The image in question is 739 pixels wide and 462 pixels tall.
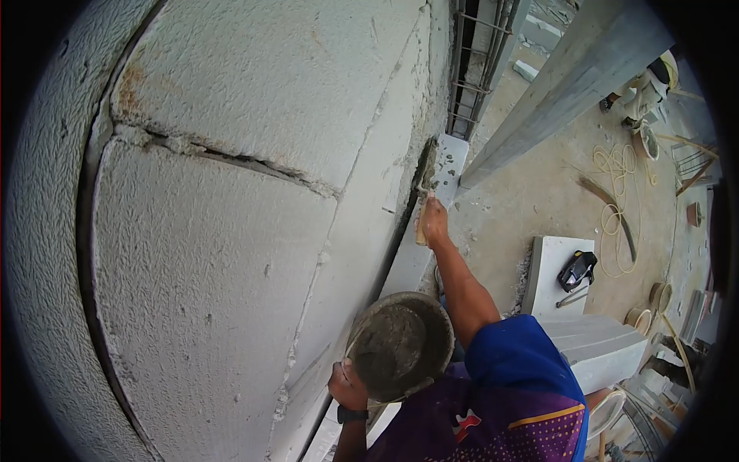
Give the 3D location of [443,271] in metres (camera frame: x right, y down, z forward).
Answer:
(0.160, 0.078, 0.492)

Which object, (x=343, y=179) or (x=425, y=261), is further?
(x=425, y=261)

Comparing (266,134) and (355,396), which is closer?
(266,134)

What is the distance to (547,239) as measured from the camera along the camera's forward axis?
0.95 m

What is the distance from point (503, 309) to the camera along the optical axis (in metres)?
1.19

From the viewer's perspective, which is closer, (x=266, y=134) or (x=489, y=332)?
(x=266, y=134)

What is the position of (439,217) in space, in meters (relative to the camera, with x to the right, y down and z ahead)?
(0.162, -0.043, 0.538)

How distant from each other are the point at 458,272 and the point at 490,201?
0.92 meters

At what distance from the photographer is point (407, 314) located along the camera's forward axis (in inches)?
25.13

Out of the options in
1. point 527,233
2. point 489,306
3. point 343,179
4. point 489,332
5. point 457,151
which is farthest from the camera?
point 527,233

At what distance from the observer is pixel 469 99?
2.167ft

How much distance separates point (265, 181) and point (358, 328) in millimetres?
436

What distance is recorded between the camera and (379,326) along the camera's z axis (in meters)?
0.64

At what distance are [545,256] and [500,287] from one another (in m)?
0.34

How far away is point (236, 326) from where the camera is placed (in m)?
0.12

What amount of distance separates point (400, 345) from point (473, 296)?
11.67 inches

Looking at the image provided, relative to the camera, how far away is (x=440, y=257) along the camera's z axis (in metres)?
0.51

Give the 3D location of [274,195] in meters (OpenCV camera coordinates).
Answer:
(-0.052, -0.022, 0.122)

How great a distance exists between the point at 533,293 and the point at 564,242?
12.69 inches

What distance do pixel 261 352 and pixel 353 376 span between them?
33.9 centimetres

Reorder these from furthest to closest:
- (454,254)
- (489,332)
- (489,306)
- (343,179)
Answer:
(454,254)
(489,306)
(489,332)
(343,179)

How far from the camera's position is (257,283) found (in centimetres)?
13.5

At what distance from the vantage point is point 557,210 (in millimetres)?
1083
